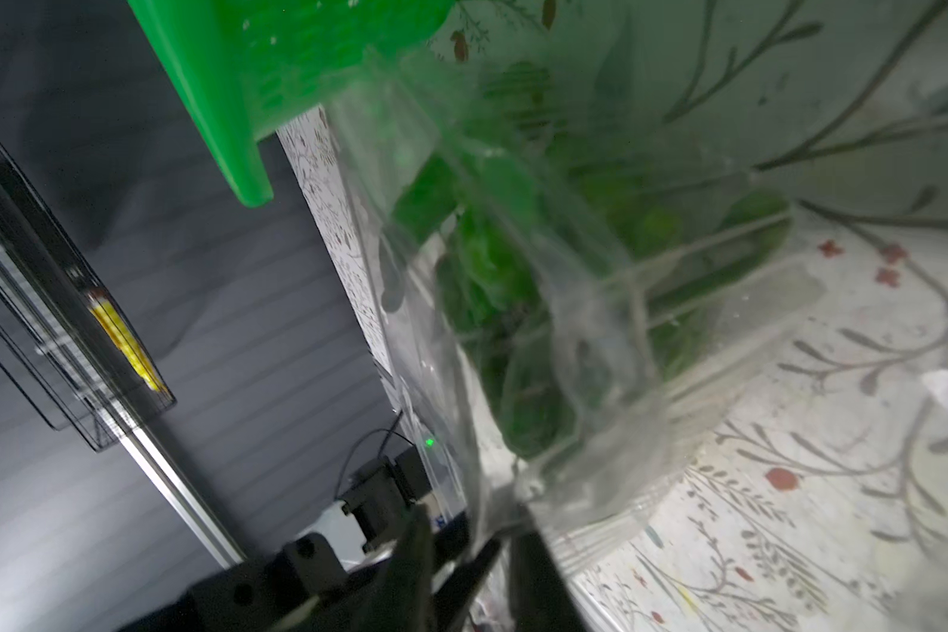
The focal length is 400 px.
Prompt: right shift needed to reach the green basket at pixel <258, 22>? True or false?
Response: false

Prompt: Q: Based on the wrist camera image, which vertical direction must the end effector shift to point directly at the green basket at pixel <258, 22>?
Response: up

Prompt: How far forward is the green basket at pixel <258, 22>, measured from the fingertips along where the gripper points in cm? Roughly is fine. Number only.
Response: 5

